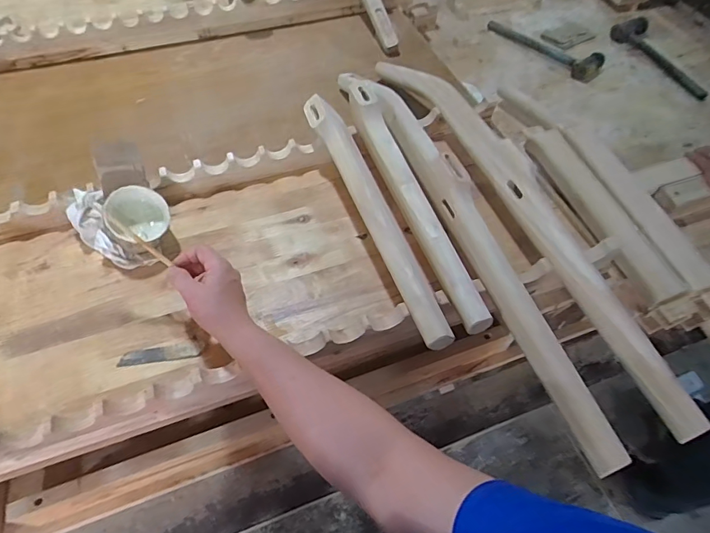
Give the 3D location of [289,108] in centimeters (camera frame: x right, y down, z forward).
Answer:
(-12.3, -29.5, 83.1)

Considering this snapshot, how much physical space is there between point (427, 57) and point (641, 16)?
24.32 inches

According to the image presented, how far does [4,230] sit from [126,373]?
0.986 ft

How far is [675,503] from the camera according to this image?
1172 millimetres

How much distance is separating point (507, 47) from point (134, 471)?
1.23 meters

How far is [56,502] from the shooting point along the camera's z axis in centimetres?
55.2

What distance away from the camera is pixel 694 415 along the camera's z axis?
449 millimetres

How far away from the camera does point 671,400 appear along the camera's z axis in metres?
0.46

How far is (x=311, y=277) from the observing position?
23.78 inches

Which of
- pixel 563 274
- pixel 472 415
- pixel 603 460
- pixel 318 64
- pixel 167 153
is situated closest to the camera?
pixel 603 460

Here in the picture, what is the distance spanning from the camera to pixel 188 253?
0.52 m

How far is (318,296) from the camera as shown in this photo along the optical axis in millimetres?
590

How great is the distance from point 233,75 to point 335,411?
0.76m

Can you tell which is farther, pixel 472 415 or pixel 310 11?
pixel 310 11

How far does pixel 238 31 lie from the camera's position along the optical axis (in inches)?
37.89

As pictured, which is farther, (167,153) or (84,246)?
(167,153)

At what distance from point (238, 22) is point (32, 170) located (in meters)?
0.51

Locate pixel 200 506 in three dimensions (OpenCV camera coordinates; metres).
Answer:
(-0.219, 0.339, 0.625)

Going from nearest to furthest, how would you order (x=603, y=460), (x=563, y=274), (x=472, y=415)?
(x=603, y=460) → (x=563, y=274) → (x=472, y=415)

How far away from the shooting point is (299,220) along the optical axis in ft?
2.18

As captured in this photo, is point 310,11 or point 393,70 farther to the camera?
point 310,11

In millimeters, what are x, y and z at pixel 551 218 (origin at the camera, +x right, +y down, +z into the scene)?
(256, -63, 579)

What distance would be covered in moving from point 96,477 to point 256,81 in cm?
74.0
